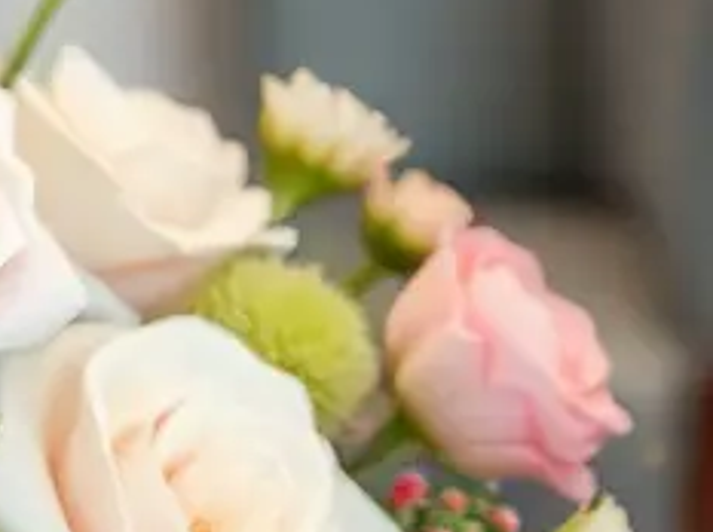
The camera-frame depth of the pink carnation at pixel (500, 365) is one hundred forty-seven centimetres.
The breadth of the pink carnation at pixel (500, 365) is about six centimetres.
